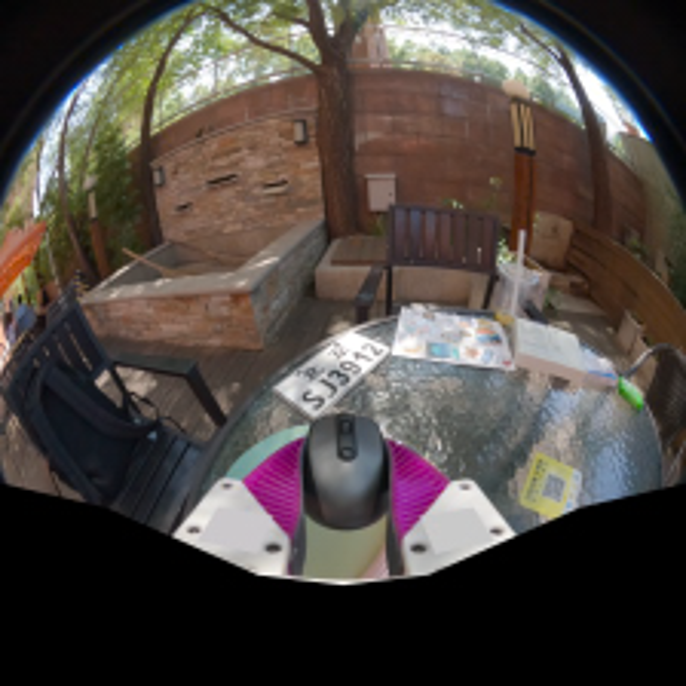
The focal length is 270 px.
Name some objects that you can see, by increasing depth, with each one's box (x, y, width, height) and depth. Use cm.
1. white box: [514, 318, 71, 68]; 36.9 cm
2. white license plate: [276, 334, 113, 86]; 41.5 cm
3. brown wooden chair: [355, 205, 144, 117]; 102.1 cm
4. clear plastic bag: [490, 263, 58, 52]; 140.0 cm
5. stone planter: [315, 239, 172, 67]; 213.8 cm
6. white box: [364, 175, 31, 36]; 266.4 cm

